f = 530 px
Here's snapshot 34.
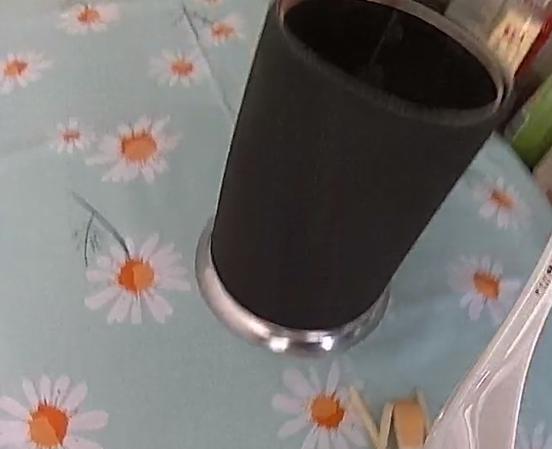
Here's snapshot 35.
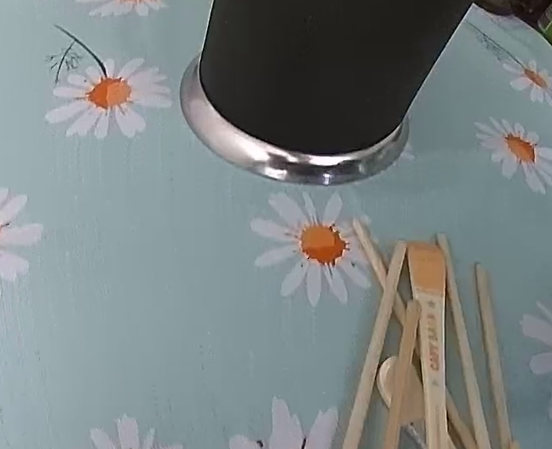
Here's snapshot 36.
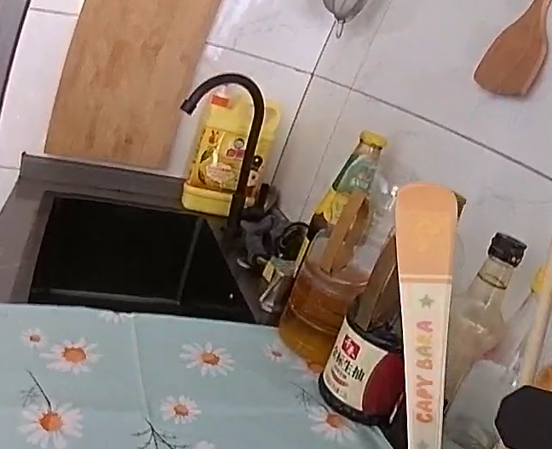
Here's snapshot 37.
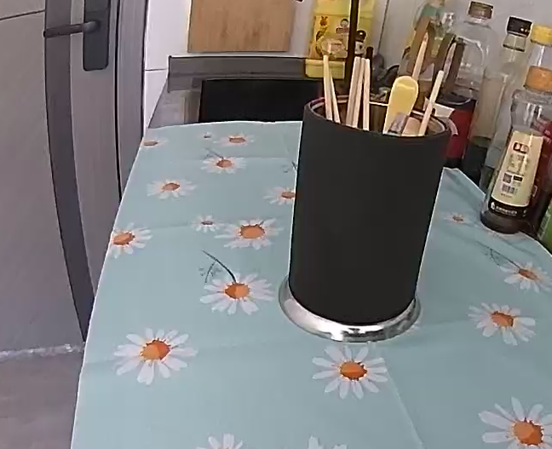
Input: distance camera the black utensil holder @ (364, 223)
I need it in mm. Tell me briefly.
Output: I'd estimate 362 mm.
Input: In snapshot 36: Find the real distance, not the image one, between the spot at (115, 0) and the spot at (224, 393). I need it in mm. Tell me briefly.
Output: 742 mm or so.
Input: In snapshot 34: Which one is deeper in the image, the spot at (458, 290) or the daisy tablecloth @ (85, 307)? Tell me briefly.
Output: The farther one is the spot at (458, 290).
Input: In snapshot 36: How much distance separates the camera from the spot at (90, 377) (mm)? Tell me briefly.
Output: 490 mm.
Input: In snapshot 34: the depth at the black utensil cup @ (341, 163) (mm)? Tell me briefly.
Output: 194 mm or so.
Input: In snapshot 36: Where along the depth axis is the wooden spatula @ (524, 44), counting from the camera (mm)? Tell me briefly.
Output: It's about 526 mm away.
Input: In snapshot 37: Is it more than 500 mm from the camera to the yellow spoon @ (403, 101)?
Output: No.
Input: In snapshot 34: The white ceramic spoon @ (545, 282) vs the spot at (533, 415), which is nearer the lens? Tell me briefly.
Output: The nearer one is the white ceramic spoon @ (545, 282).
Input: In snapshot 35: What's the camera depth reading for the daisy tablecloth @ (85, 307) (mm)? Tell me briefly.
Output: Somewhere near 185 mm.
